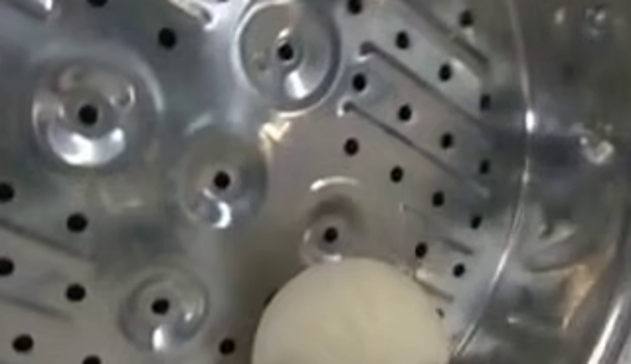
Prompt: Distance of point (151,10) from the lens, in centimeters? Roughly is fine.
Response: 22 cm

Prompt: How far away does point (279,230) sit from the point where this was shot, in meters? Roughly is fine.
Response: 0.25 m

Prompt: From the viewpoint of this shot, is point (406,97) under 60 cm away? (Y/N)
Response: Y

